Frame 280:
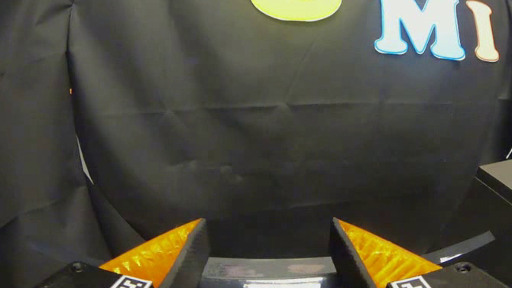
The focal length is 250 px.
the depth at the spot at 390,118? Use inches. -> 26.5 in
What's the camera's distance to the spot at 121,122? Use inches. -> 22.5 in
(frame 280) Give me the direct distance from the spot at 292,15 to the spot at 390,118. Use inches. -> 17.7 in
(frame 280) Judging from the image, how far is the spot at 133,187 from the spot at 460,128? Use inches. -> 43.6 in
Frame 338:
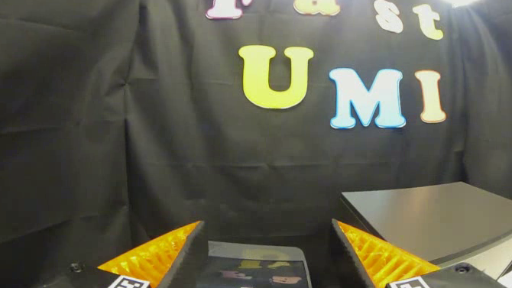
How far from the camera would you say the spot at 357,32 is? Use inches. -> 40.0 in
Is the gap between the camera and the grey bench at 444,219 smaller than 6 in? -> no
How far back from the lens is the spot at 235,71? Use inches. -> 39.7 in
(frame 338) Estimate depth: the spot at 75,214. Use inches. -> 26.3 in
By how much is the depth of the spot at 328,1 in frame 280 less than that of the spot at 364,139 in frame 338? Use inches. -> 17.5 in
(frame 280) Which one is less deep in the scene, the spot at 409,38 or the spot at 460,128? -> the spot at 409,38
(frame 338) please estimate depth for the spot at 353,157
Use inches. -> 40.0 in
